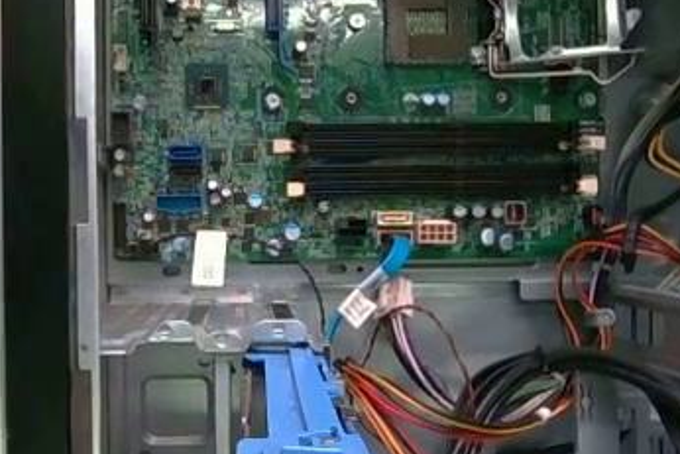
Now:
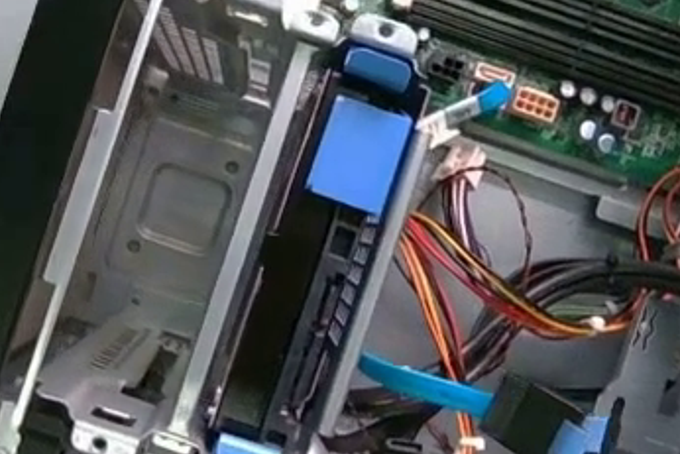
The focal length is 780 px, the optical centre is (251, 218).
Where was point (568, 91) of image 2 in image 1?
[461, 211]
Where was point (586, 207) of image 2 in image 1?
[511, 290]
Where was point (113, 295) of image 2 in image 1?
out of view
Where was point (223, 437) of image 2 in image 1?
out of view
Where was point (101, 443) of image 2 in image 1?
out of view
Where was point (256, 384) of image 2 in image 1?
out of view
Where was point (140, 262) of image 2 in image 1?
out of view
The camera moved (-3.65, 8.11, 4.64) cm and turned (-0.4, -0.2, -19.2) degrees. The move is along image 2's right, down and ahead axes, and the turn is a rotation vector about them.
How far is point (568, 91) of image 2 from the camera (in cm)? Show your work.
In image 1: (461, 211)
Lens distortion: small
Without the rotation = (461, 211) rotated by (0.4, 0.2, 19.2) degrees = (455, 276)
Disparity in y = 276 - 91 = 185 px
Pixels from centre = 276 - 218 = 58 px
Depth = (focal length · move down - pixels from centre · move ahead) / disparity = (780 · 8.11 - 58 · 4.64) / 185 = (6325.8 - 269.12) / 185 = 6056.68 / 185 = 32.7 cm
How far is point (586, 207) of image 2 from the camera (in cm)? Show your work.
In image 1: (511, 290)
Lens distortion: small
Without the rotation = (511, 290) rotated by (0.4, 0.2, 19.2) degrees = (476, 367)
Disparity in y = 367 - 207 = 160 px
Pixels from centre = 367 - 218 = 149 px
Depth = (focal length · move down - pixels from centre · move ahead) / disparity = (780 · 8.11 - 149 · 4.64) / 160 = (6325.8 - 691.36) / 160 = 5634.44 / 160 = 35.2 cm
